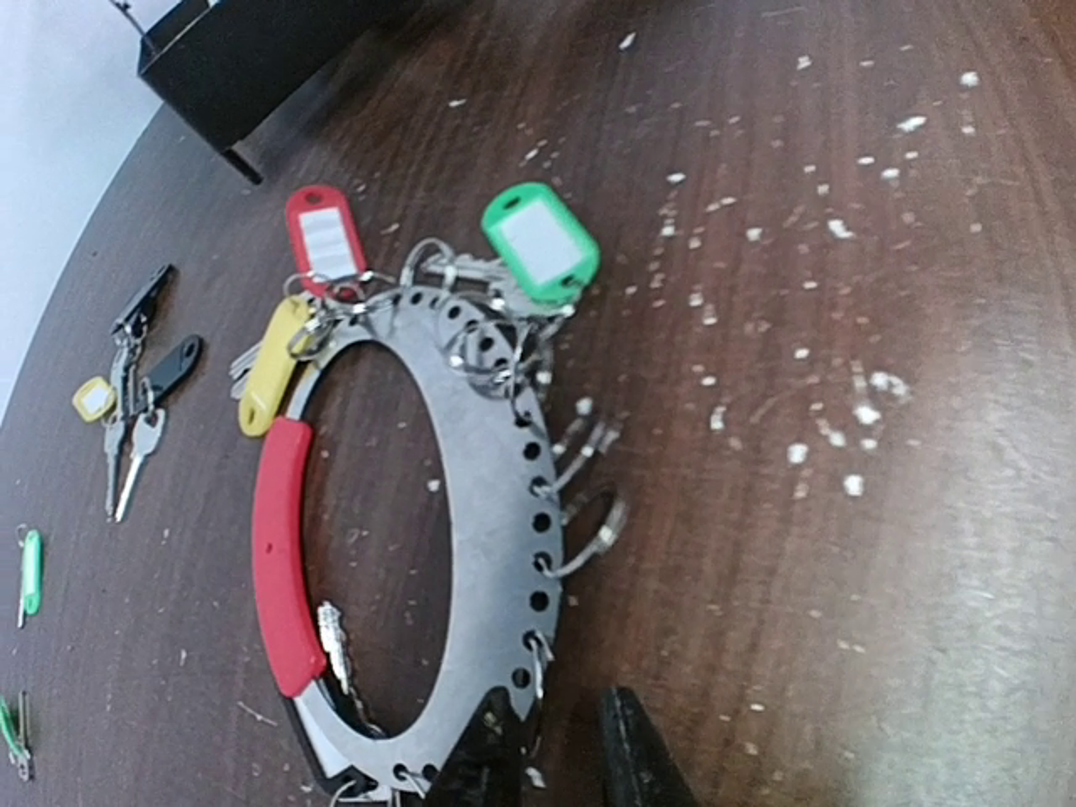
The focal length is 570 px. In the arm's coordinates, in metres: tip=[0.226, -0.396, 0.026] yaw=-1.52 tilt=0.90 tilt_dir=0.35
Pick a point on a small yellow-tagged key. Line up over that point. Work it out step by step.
Small yellow-tagged key: pixel (274, 365)
Where the gripper would land: (585, 703)
Offset right in the image ≈ -0.096 m
Offset up in the image ≈ 0.092 m
Image right, in the arm's axes = (cos(yaw), sin(yaw)) = (cos(-1.52), sin(-1.52)) = (0.051, -0.999)
Image up, in the arm's axes = (-sin(yaw), cos(yaw)) = (0.999, 0.051)
Move = offset right × image right + offset up × image up = -0.096 × (0.051, -0.999) + 0.092 × (0.999, 0.051) = (0.087, 0.101) m
New position = tip + move = (0.226, -0.396) + (0.087, 0.101) = (0.313, -0.295) m
Distance to move = √(0.087² + 0.101²) = 0.133 m
Lined up before the move (within 0.02 m)? 0.133 ≥ 0.02, so no
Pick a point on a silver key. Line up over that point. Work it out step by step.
Silver key: pixel (152, 421)
Where the gripper would land: (585, 703)
Offset right in the image ≈ -0.189 m
Offset up in the image ≈ 0.091 m
Image right, in the arm's axes = (cos(yaw), sin(yaw)) = (cos(-1.52), sin(-1.52)) = (0.051, -0.999)
Image up, in the arm's axes = (-sin(yaw), cos(yaw)) = (0.999, 0.051)
Move = offset right × image right + offset up × image up = -0.189 × (0.051, -0.999) + 0.091 × (0.999, 0.051) = (0.081, 0.193) m
New position = tip + move = (0.226, -0.396) + (0.081, 0.193) = (0.307, -0.203) m
Distance to move = √(0.081² + 0.193²) = 0.209 m
Lined up before the move (within 0.02 m)? 0.209 ≥ 0.02, so no
